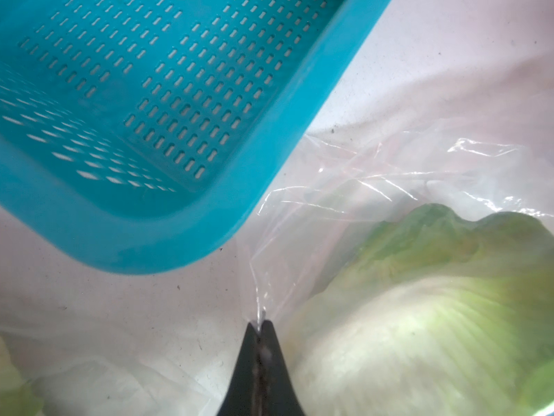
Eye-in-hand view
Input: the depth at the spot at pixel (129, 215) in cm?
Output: 6 cm
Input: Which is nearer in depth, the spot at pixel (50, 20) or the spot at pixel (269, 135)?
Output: the spot at pixel (269, 135)
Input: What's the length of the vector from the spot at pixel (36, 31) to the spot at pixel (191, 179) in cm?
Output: 16 cm
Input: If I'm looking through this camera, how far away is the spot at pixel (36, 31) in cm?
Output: 16 cm
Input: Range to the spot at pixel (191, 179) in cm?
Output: 16 cm
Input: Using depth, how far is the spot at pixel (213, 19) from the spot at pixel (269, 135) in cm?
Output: 18 cm
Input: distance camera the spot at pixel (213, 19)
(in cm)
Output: 19 cm
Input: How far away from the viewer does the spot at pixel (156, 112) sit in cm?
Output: 17 cm
